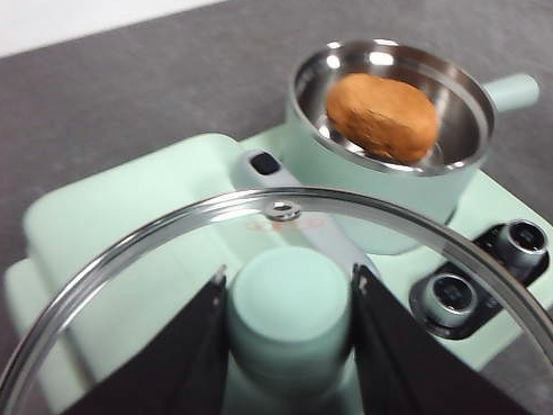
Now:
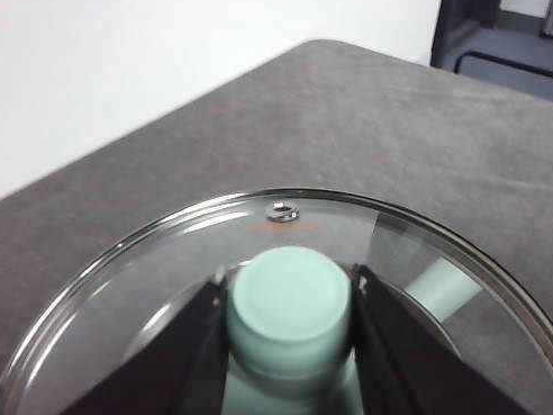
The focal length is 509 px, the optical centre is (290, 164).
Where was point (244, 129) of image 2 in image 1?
[375, 0]
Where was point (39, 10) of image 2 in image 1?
out of view
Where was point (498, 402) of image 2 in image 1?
on the gripper
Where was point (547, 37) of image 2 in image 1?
out of view
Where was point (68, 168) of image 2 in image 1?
out of view
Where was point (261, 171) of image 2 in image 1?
[382, 31]
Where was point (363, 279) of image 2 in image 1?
on the gripper
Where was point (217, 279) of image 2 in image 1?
on the gripper
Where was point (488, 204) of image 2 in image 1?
out of view
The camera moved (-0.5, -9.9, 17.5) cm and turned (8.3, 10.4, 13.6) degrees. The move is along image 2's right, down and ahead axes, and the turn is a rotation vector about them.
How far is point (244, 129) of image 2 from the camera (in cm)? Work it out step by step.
Match in image 1: (375, 0)
Lens distortion: small
With the camera's turn undone = (375, 0) rotated by (-8.3, -10.4, -13.6) degrees = (251, 75)
Shift in y = 75 − 129 = -54 px
Pixels from centre = 75 − 164 = -89 px
Depth = (focal length × move down − pixels from centre × move ahead) / shift = (509 × (-9.9) − (-89) × 17.5) / (-54) = (-5039.1 − (-1557.5)) / (-54) = -3481.6 / (-54) = 64.5 cm
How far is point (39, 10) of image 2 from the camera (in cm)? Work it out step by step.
Match in image 1: out of view, so can't triangulate
Estimated depth ≈ 49.5 cm
